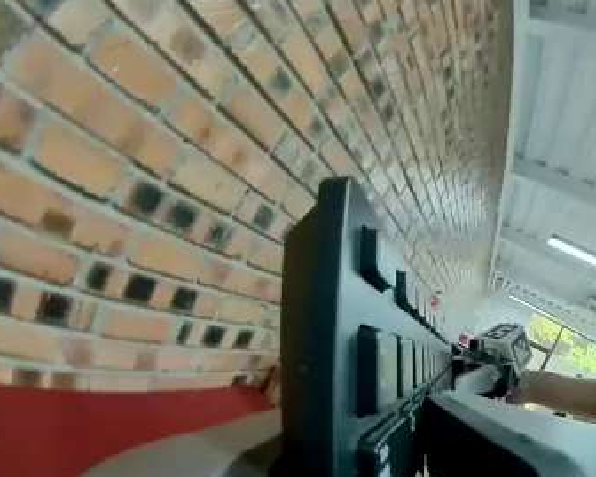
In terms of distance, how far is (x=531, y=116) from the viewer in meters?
1.55

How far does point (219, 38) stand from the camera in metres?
0.34

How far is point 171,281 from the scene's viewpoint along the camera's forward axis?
445 mm

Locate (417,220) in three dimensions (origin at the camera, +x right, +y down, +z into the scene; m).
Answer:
(0.455, -0.076, 0.971)

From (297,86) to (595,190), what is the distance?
284.3 cm

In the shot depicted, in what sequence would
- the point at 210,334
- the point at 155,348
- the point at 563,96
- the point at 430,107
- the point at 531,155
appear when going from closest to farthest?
1. the point at 155,348
2. the point at 210,334
3. the point at 430,107
4. the point at 563,96
5. the point at 531,155

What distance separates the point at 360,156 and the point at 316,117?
169mm

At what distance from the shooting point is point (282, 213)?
54.3 centimetres

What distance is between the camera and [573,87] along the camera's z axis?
1065 mm

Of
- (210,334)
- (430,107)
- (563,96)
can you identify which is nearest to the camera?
(210,334)

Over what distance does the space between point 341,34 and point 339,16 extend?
0.106 feet

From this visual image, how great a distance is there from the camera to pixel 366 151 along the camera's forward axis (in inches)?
24.52

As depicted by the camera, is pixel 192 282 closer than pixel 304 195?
Yes

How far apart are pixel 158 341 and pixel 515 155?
3031 millimetres

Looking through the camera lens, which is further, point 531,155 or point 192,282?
point 531,155

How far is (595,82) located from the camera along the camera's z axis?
89.9 centimetres

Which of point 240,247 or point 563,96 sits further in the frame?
point 563,96

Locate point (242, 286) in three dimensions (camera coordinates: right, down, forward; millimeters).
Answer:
(-111, 92, 547)

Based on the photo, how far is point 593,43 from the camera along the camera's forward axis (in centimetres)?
68.3

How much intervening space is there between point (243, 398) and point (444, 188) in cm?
104.6

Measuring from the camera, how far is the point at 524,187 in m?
2.31

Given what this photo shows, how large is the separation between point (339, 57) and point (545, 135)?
7.644ft

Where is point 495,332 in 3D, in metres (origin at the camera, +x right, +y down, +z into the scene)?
(0.315, 0.157, 0.341)
